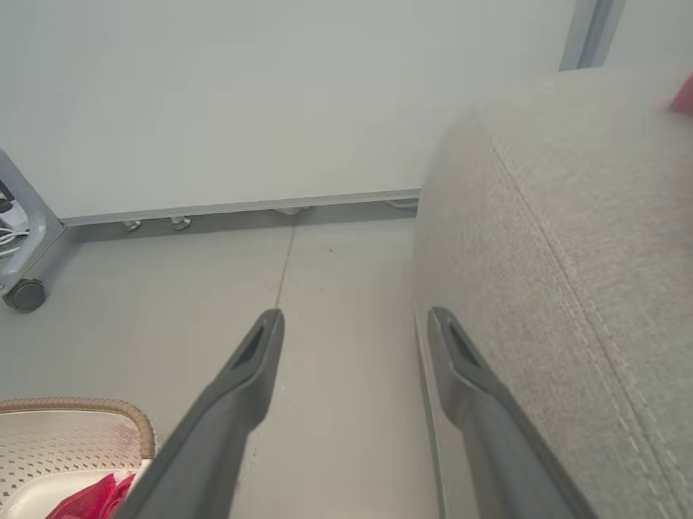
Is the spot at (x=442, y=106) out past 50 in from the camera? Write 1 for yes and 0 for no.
0

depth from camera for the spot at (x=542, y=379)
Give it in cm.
approx. 14.9 cm

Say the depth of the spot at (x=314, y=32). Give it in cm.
approx. 49.5 cm

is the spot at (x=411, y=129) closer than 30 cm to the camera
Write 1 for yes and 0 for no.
0

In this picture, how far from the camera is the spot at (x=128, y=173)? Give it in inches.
approx. 25.4 in

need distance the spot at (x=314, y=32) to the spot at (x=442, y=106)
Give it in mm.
approx. 228 mm

